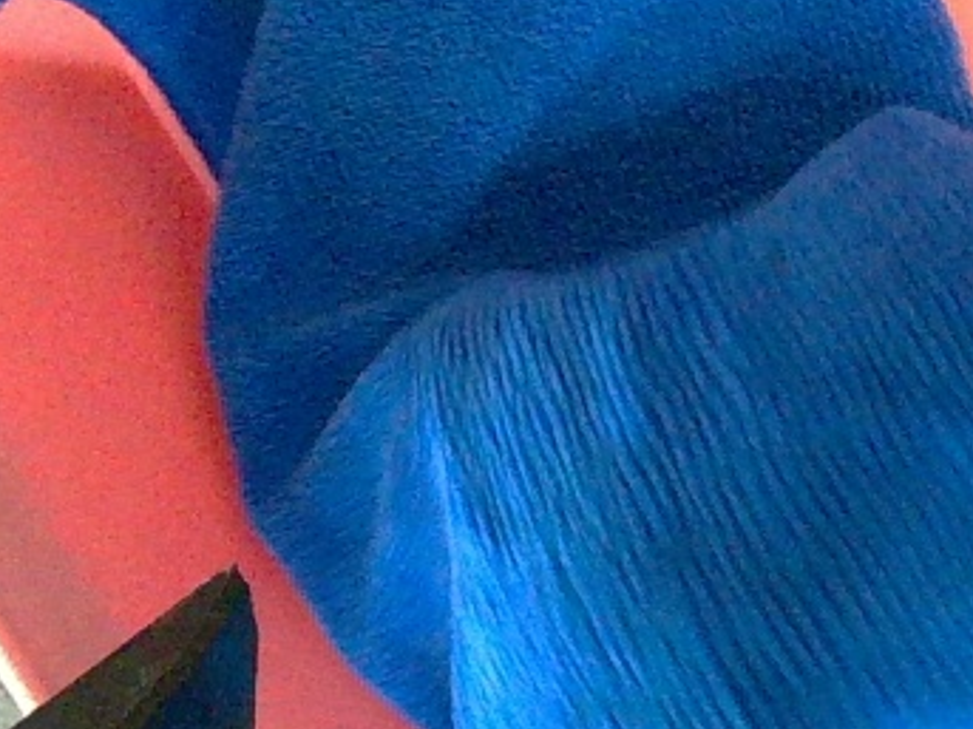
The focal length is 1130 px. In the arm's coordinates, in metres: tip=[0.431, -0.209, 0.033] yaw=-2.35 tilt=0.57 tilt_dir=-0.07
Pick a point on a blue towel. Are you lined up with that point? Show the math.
Blue towel: pixel (781, 514)
Spot straight below the gripper: (742, 569)
Error right in the picture ≈ 0.004 m
Error up in the picture ≈ 0.005 m
Picture right, in the arm's axes = (cos(yaw), sin(yaw)) = (cos(-2.35), sin(-2.35)) = (-0.703, -0.711)
Picture up, in the arm's axes = (-sin(yaw), cos(yaw)) = (0.711, -0.703)
Move = error right * picture right + error up * picture up = 0.004 * (-0.703, -0.711) + 0.005 * (0.711, -0.703) = (0.001, -0.006) m
Target = tip + move = (0.431, -0.209) + (0.001, -0.006) = (0.432, -0.215) m
Distance to move = sqrt(0.001^2 + (-0.006)^2) = 0.006 m
Lined up (within 0.02 m)? 0.006 < 0.02, so yes
